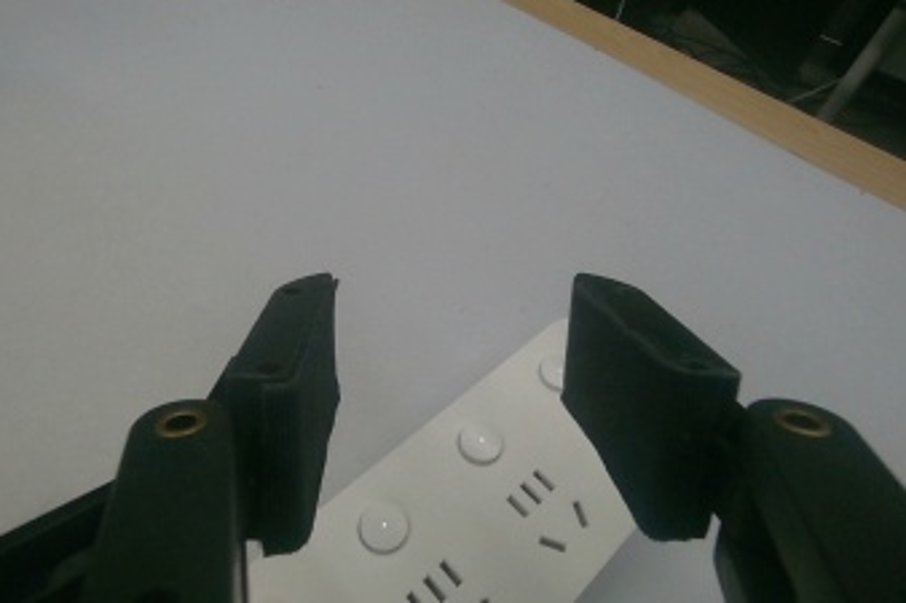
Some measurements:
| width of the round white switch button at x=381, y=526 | 1.4 cm |
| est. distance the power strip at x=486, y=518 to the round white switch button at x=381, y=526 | 3.2 cm |
